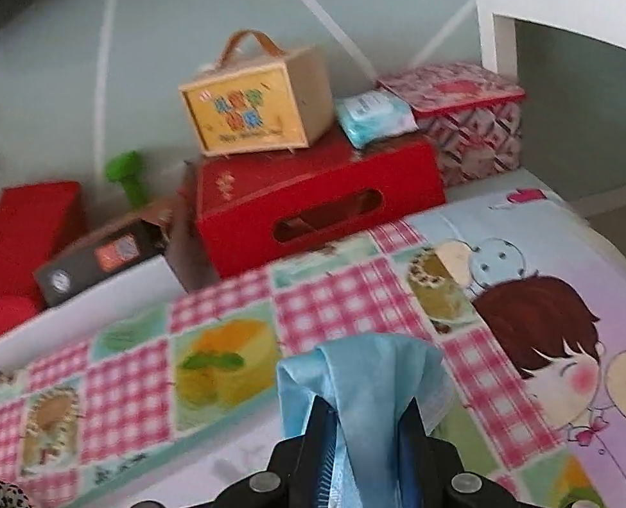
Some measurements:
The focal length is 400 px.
nearer of point 154,127 and point 411,323: Point 411,323
point 69,341 compared to point 208,181, nearer: Point 69,341
lens-to-point 534,186 distance: 57.0 cm
point 198,308 distance to camera: 42.4 cm
viewer distance to point 54,426: 35.2 cm
spatial distance point 54,426 to point 198,308: 23.0 cm
line length point 154,127 to point 208,181: 20.2 cm
